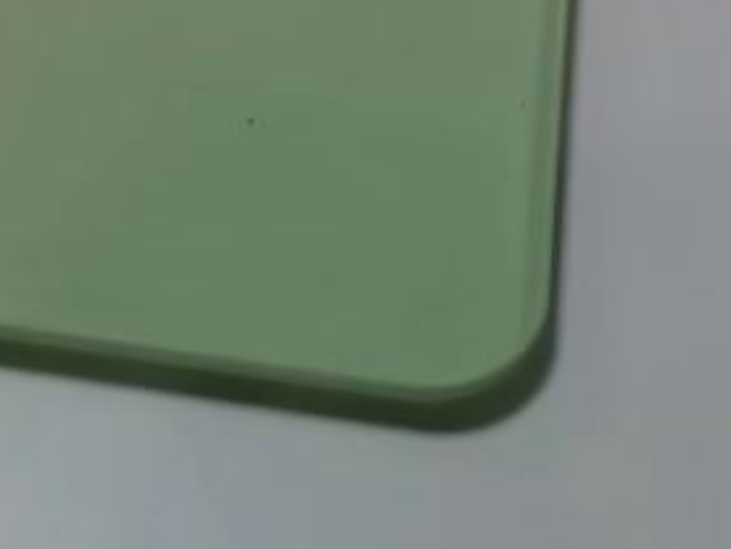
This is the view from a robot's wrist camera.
Input: Tell me whether pixel x=671, y=167 is closer to the camera than pixel x=130, y=460. Return a boolean.
Output: false
Input: Estimate the camera's range to pixel x=595, y=32. [metres] Just the number.
Output: 0.499
Input: Can you tell if pixel x=143, y=323 is more than 0.23 m away from the camera? Return a boolean.
Output: true
Input: please estimate depth for pixel x=215, y=418
[metres] Just the number.
Output: 0.407
Input: Give me the range from the camera to pixel x=415, y=183. [metres] Just the number.
Output: 0.451
Input: Camera distance of pixel x=302, y=312 (metres)? Just the number.
Output: 0.422
